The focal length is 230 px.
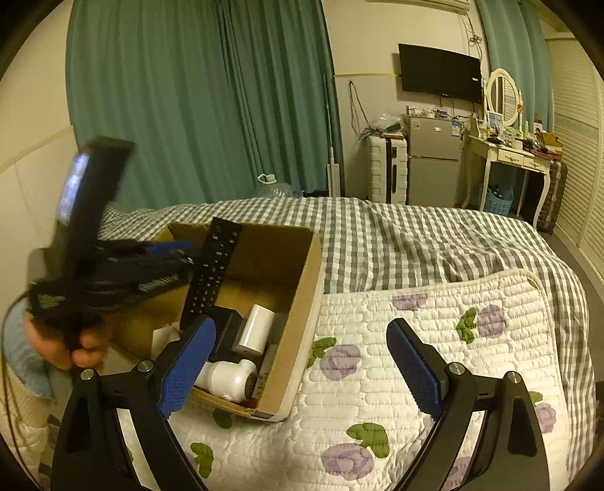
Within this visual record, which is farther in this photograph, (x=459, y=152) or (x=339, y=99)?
(x=339, y=99)

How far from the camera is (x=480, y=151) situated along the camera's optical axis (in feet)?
4.057

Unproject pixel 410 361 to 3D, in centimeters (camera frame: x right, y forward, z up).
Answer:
(4.4, 7.9, -4.3)

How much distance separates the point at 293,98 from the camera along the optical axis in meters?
1.720

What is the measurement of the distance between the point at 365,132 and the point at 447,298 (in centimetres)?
188.0

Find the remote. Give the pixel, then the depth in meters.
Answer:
[211,272], 0.252 meters

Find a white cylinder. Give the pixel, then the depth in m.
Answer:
(257, 329), 0.230 m

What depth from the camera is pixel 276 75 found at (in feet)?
5.300

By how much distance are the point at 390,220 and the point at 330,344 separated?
264 millimetres

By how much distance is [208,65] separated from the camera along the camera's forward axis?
1302 mm

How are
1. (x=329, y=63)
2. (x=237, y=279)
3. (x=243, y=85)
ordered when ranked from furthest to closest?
(x=243, y=85), (x=329, y=63), (x=237, y=279)

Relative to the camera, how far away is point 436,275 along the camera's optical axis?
0.263m

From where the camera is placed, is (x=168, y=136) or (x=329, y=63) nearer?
(x=168, y=136)

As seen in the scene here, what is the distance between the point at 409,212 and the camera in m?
0.428

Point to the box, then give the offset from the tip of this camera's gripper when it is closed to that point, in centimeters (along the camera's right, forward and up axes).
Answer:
(298,302), offset (-0.3, 5.7, -0.4)

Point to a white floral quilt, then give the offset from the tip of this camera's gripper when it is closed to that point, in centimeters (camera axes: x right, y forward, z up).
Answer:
(434,321), offset (15.5, 10.3, -4.4)

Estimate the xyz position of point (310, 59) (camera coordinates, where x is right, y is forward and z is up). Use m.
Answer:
(0.072, 1.484, 1.660)

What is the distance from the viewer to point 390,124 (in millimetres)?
1352

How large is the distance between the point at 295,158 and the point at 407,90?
3.962 ft

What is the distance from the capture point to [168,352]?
7.3 centimetres

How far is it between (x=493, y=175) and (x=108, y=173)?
2227 mm

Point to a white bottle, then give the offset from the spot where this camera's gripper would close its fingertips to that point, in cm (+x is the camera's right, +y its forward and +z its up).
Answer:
(227, 376), offset (-7.4, 6.8, -8.4)
